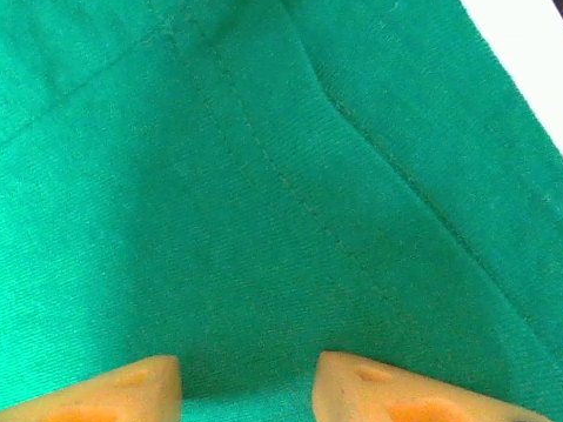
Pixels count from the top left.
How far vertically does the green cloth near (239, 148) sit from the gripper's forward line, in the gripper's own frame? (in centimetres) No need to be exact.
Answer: Up by 4 cm.
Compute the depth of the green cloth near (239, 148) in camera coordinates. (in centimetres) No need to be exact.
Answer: 9 cm.
